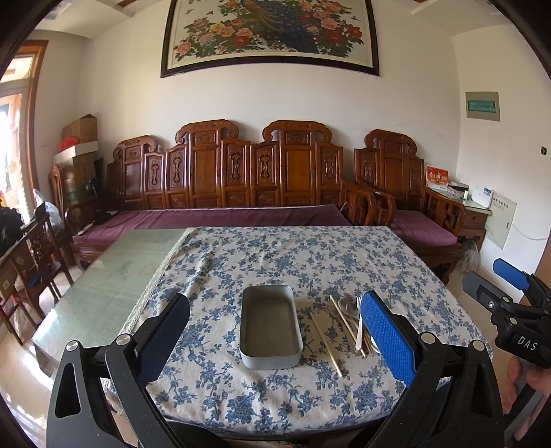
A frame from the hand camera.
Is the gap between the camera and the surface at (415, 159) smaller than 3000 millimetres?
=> yes
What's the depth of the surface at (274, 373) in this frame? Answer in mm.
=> roughly 355 millimetres
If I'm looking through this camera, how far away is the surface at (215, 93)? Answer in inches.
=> roughly 53 inches
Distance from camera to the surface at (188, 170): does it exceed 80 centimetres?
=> yes
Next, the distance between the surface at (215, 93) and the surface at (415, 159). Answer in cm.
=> roughly 175 centimetres
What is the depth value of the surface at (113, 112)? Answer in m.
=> roughly 1.31 metres
